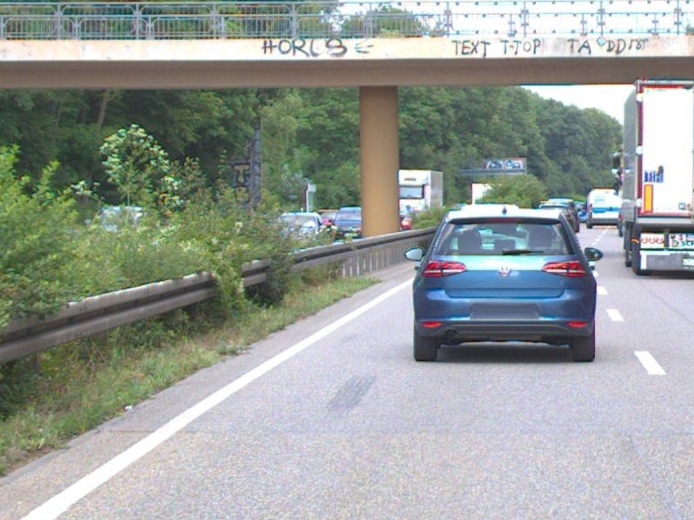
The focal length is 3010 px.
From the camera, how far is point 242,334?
32223 millimetres

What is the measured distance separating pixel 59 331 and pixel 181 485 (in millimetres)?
5092

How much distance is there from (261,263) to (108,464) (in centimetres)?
1630

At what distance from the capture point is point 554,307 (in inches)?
1055

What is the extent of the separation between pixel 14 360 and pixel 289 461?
7.88ft

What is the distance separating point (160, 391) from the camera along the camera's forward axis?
23.0 meters

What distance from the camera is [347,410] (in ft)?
71.8

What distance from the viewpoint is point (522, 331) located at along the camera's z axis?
26.9 meters

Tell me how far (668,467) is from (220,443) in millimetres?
3132

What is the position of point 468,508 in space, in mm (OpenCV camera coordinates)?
(612, 1235, 15064)

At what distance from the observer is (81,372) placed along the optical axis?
23.6 meters

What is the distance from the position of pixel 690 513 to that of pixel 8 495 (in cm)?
356

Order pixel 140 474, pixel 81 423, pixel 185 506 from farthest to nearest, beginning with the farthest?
pixel 81 423
pixel 140 474
pixel 185 506

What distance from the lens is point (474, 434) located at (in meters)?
19.7

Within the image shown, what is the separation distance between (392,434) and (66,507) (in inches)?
196

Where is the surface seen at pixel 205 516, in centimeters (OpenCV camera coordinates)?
(-68, 123, 1459)

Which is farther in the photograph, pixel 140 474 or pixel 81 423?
pixel 81 423

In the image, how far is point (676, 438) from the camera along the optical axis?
63.0 feet

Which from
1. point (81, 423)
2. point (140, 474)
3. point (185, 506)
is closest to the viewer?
point (185, 506)

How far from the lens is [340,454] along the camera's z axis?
59.6 feet

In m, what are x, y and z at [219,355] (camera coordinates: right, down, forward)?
(-1.19, 0.89, 28.25)

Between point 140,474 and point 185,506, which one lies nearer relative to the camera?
point 185,506
